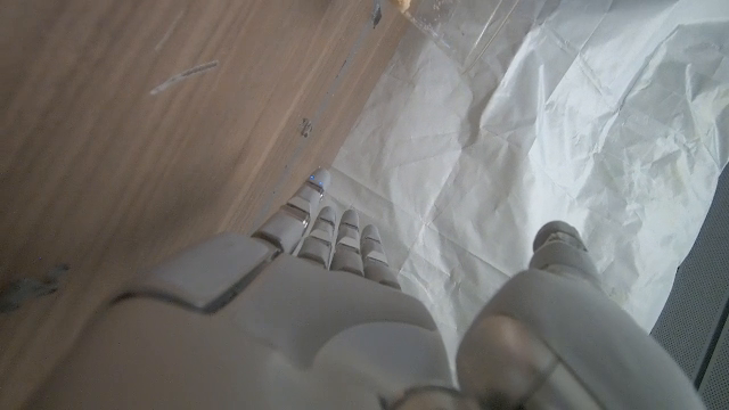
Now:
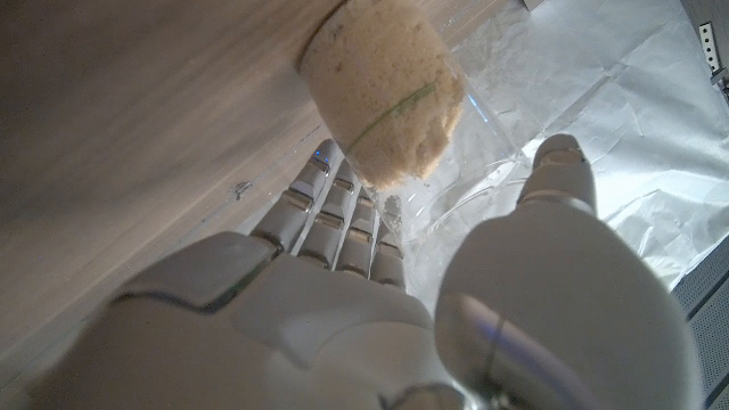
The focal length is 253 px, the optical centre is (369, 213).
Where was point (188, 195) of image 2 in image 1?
[282, 99]
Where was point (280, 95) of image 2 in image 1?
out of view
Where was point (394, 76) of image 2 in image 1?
out of view
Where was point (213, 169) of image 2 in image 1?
[294, 67]
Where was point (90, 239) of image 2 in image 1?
[243, 111]
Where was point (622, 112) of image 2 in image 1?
out of view
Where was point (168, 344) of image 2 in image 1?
on the gripper
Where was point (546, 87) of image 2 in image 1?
out of view
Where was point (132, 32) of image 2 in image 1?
out of view
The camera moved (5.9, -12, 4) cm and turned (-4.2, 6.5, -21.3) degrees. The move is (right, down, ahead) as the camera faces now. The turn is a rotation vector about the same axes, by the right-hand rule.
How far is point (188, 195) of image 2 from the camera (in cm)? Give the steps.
Same point in image 1: (282, 99)
Lens distortion: small, but non-square pixels can throw off triangulation
Estimated depth ≈ 16.1 cm
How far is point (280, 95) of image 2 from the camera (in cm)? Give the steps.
Same point in image 1: out of view, so can't triangulate
Estimated depth ≈ 13.4 cm
